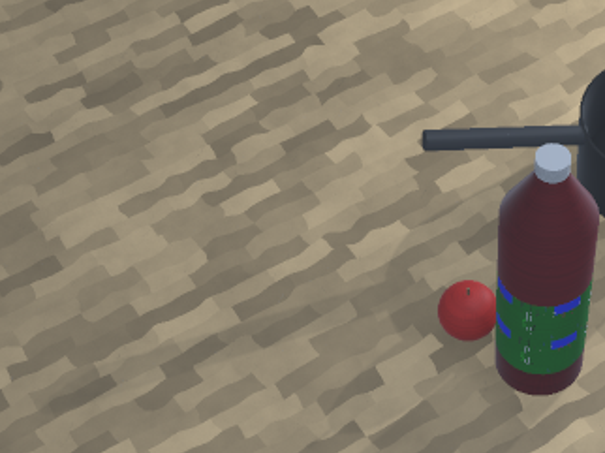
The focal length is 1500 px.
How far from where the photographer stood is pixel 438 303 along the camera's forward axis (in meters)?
1.490

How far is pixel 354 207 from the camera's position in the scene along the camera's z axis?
1618mm

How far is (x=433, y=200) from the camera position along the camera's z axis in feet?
5.299

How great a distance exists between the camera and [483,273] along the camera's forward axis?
1550 mm

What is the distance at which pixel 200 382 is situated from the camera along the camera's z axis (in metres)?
1.501

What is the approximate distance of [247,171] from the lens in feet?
5.452

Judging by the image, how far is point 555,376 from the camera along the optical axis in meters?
1.429

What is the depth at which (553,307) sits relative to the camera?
1333mm
